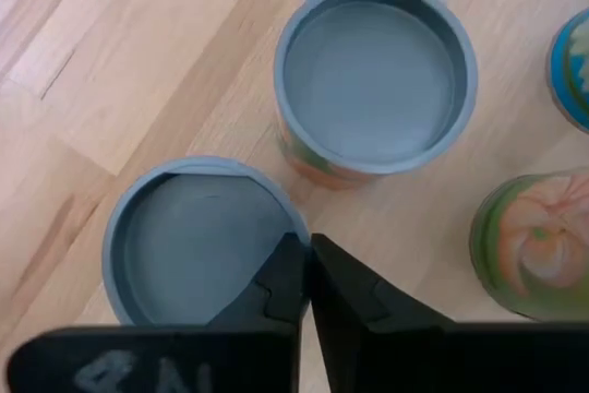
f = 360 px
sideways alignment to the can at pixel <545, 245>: 9 centimetres to the right.
